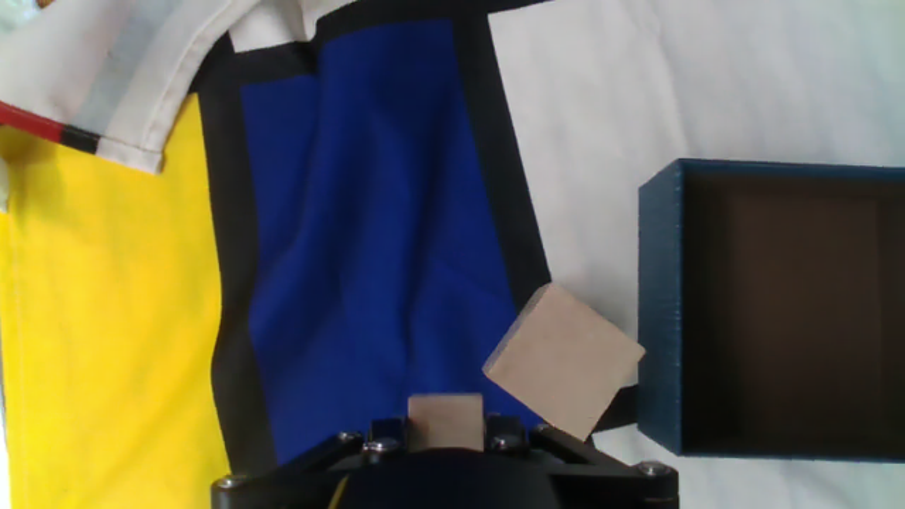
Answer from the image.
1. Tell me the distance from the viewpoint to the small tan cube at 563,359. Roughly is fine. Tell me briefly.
The small tan cube at 563,359 is at a depth of 0.33 m.
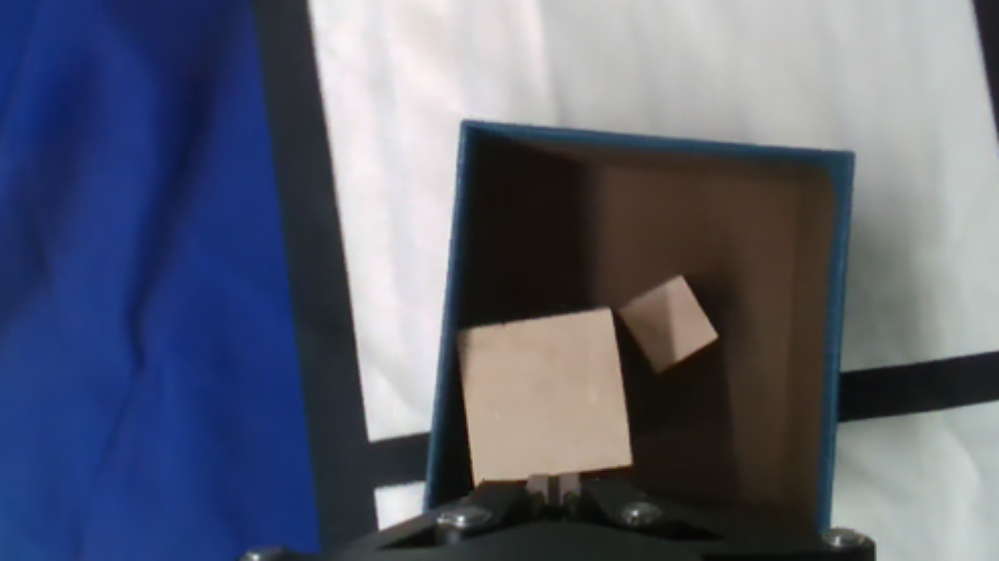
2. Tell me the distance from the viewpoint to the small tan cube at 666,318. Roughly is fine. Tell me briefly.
The small tan cube at 666,318 is at a depth of 0.37 m.
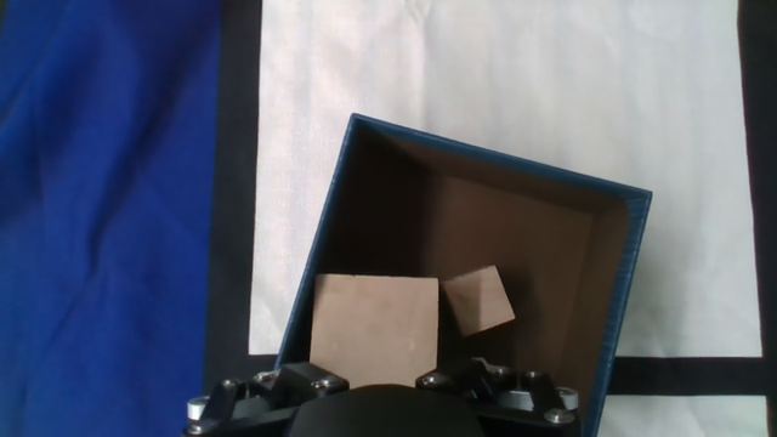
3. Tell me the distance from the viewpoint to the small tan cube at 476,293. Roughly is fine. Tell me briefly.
The small tan cube at 476,293 is at a depth of 0.29 m.
